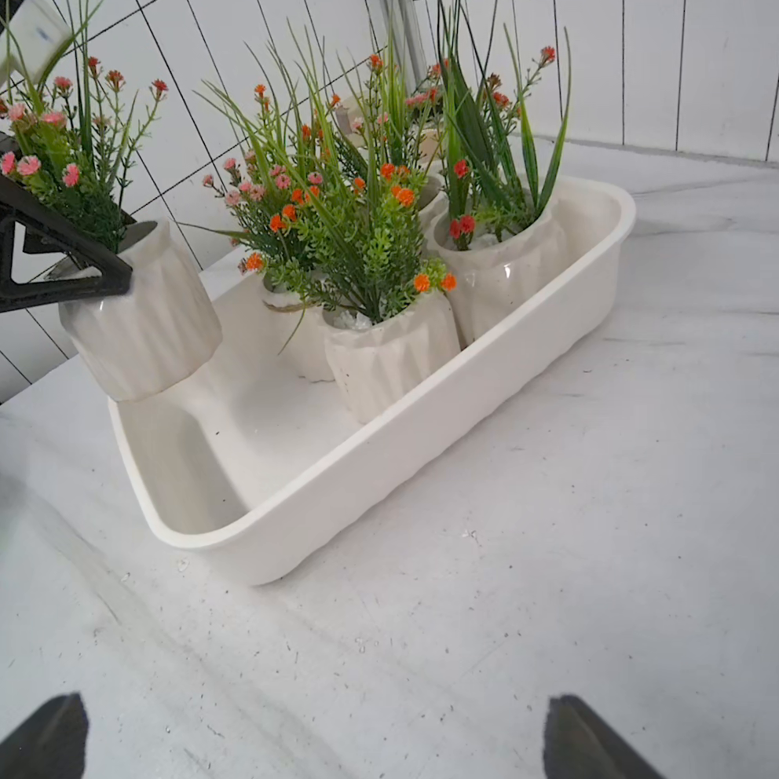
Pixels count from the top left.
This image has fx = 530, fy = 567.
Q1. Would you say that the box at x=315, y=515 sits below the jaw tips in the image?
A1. No.

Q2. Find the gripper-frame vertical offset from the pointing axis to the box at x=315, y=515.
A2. You'd move 8.6 centimetres down.

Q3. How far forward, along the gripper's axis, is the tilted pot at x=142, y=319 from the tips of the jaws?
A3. The tilted pot at x=142, y=319: 24.2 centimetres.

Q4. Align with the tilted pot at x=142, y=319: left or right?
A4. Left!

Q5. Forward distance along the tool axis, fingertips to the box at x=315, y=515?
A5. Around 17.8 centimetres to go.

